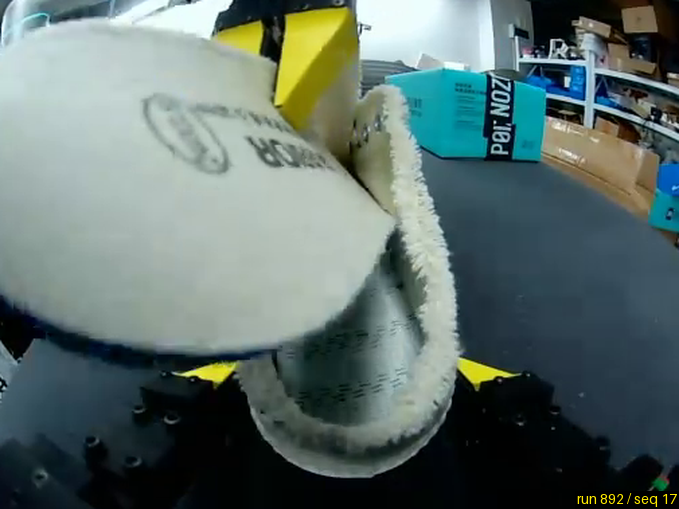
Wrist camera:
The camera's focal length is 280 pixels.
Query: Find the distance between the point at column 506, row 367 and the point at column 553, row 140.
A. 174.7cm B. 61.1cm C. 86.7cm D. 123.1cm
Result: C
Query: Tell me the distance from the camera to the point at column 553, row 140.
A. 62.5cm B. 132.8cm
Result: A
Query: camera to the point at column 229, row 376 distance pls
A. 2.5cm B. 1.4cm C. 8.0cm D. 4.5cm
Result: C
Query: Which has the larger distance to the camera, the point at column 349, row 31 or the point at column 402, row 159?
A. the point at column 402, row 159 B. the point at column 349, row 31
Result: A
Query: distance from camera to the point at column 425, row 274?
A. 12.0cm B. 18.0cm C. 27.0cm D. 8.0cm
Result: D
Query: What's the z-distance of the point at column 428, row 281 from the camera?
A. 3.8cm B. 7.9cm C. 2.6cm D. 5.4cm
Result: B
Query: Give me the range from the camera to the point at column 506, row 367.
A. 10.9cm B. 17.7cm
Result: A
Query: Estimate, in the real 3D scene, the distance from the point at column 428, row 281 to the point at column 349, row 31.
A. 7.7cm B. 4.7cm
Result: A
